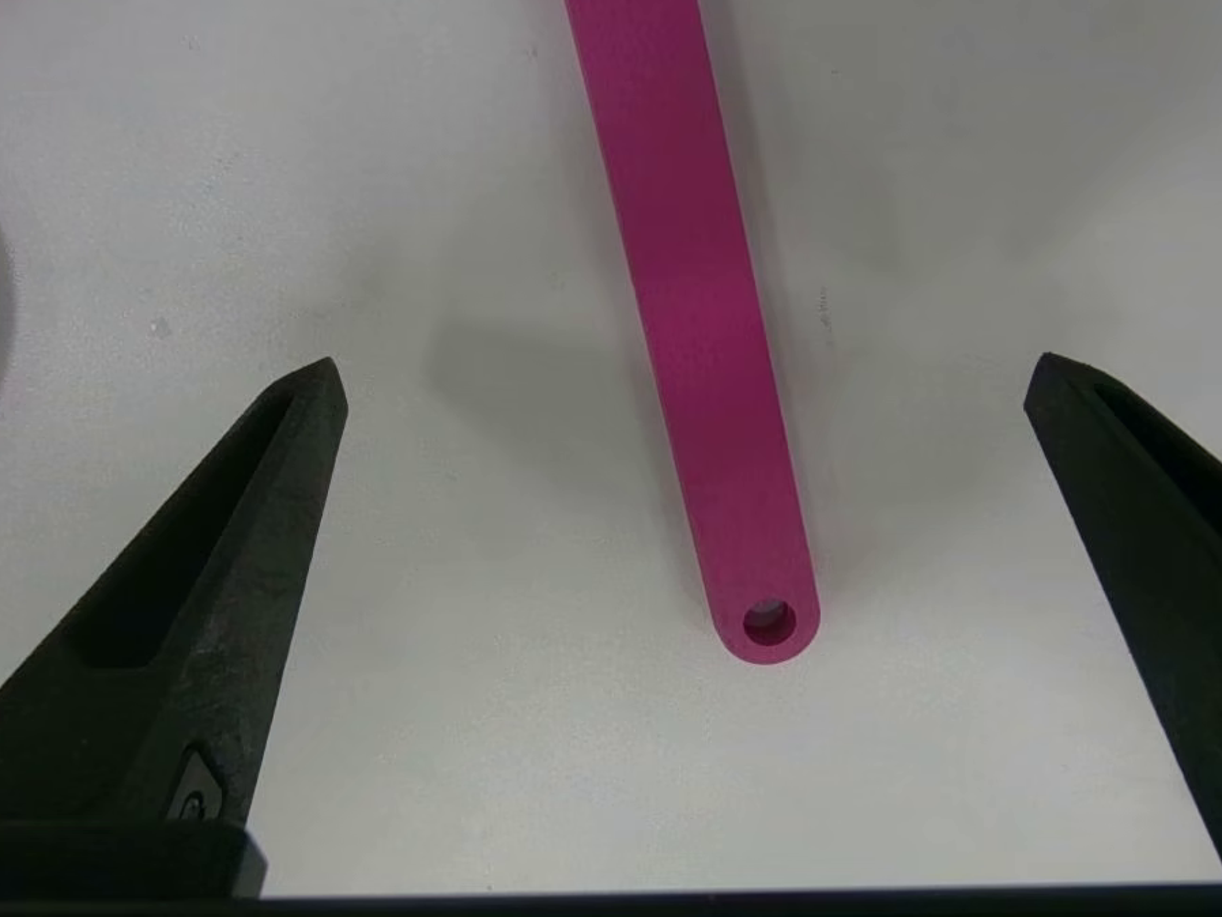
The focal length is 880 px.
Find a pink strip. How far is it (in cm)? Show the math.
Pixel: (674, 204)
Opposite edges: (638, 306), (752, 279)
Size in the image = sqrt((752 - 638)**2 + (306 - 279)**2) = 117 px
Physical size ~ 1.8 cm
Distance from the camera = focal length * physical size / size in the image = 880 * 1.8 / 117 = 13.5 cm
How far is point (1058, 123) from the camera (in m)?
0.134
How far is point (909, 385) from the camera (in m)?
0.145
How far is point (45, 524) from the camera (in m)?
0.146
